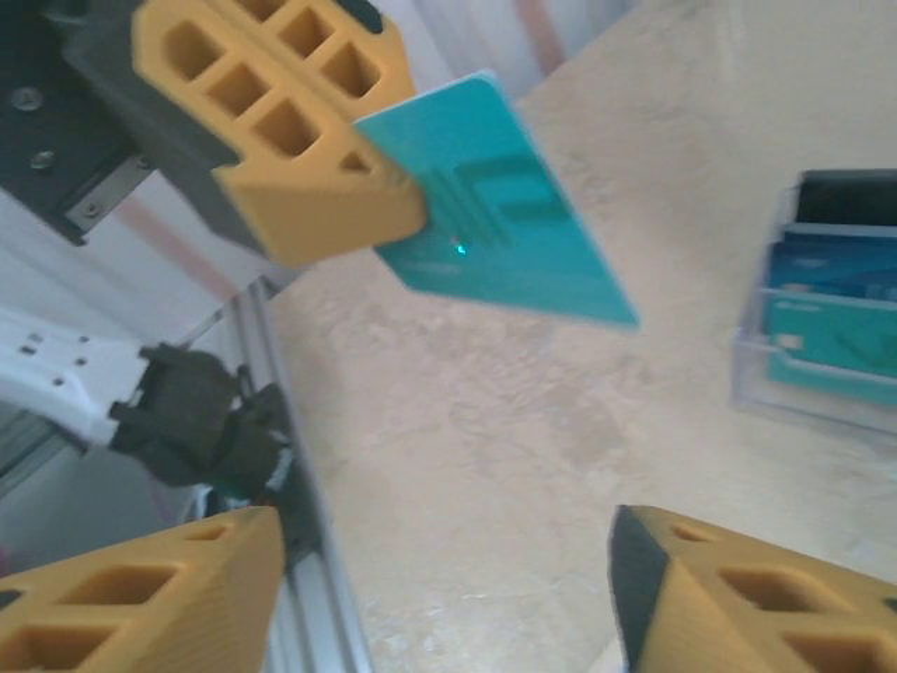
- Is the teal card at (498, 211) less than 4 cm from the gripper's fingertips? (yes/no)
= No.
